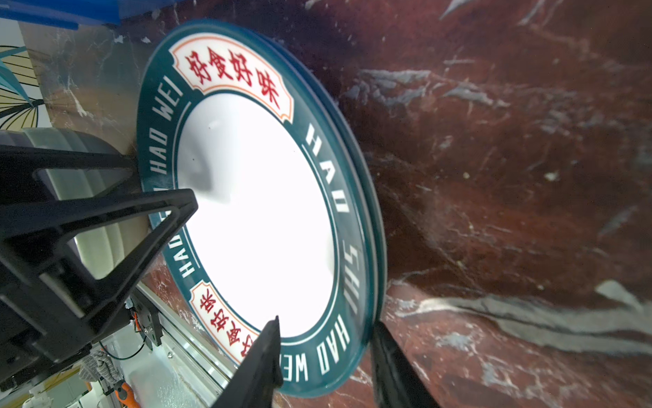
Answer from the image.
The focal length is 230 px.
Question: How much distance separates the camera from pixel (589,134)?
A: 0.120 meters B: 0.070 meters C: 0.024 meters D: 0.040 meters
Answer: B

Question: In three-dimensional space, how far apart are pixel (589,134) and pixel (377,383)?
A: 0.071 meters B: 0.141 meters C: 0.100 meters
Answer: C

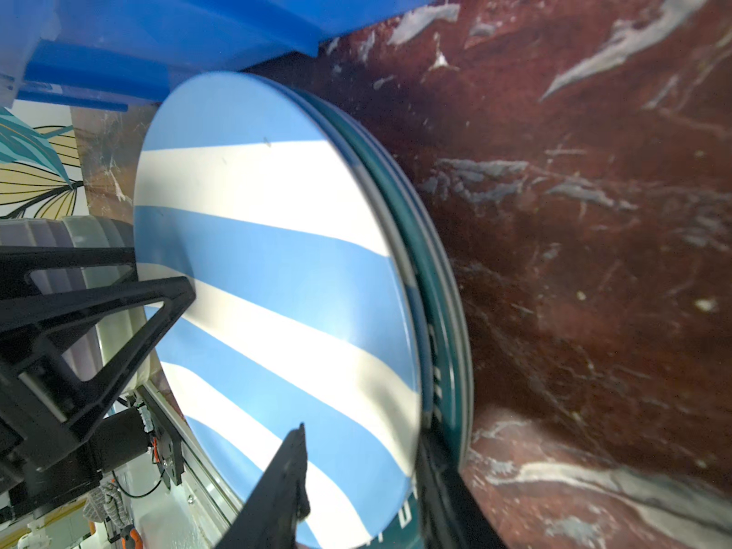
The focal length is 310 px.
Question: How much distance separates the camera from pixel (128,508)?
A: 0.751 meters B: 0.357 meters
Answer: A

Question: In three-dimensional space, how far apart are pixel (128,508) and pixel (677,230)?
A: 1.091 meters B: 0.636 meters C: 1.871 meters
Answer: A

